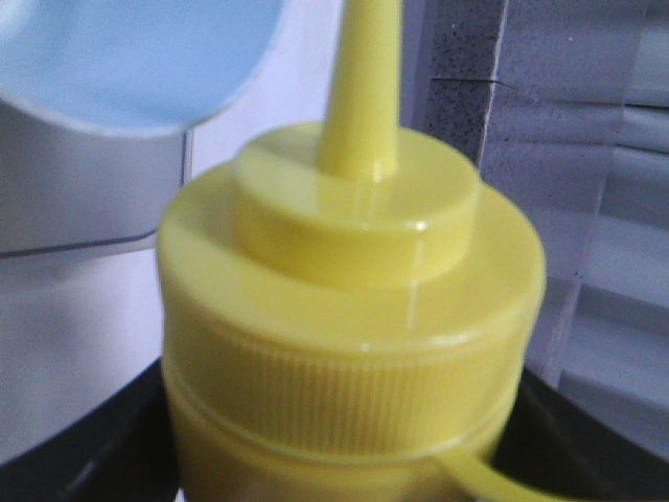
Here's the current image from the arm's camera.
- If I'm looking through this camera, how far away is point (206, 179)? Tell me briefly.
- Along the camera's viewing axis, point (206, 179) is 9.0 cm out.
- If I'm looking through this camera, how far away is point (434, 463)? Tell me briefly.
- Along the camera's viewing axis, point (434, 463) is 7.1 cm out.
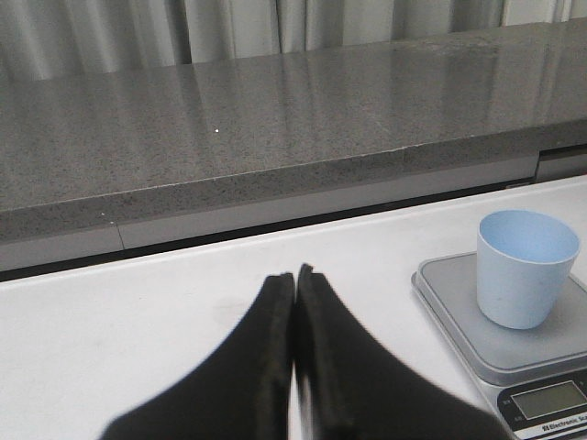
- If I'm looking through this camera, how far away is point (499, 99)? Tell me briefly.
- Along the camera's viewing axis, point (499, 99) is 71.0 cm out.
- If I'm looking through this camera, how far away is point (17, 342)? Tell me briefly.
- Along the camera's viewing axis, point (17, 342) is 46.0 cm out.
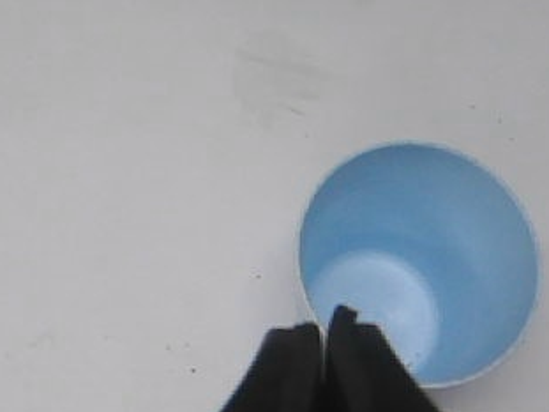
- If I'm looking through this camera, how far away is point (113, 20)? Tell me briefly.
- Along the camera's viewing axis, point (113, 20) is 36.5 cm out.
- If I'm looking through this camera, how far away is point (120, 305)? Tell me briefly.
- Along the camera's viewing axis, point (120, 305) is 32.4 cm out.
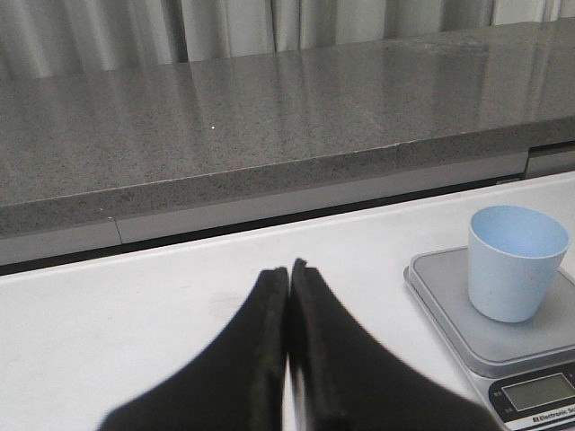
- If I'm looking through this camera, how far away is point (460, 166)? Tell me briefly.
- Along the camera's viewing axis, point (460, 166) is 63.8 cm out.
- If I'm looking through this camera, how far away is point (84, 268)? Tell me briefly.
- Along the camera's viewing axis, point (84, 268) is 54.8 cm out.
